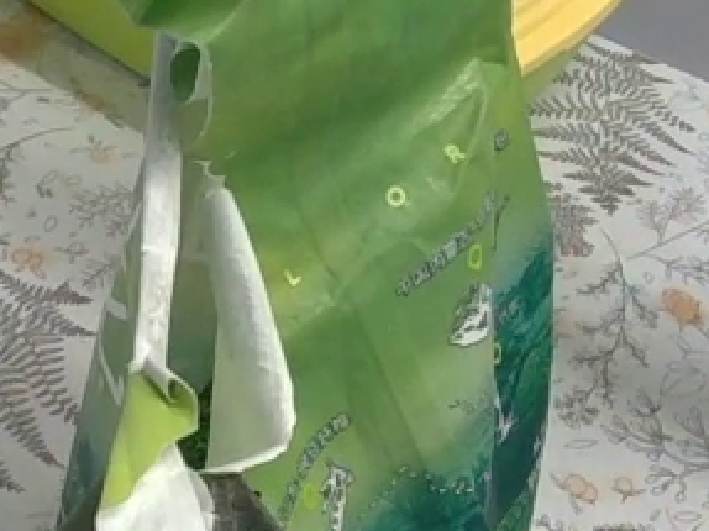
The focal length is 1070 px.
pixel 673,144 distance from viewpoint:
61.4 centimetres
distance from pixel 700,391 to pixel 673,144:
18.0 centimetres
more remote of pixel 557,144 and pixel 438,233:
Pixel 557,144
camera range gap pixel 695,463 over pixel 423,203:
24.5 centimetres
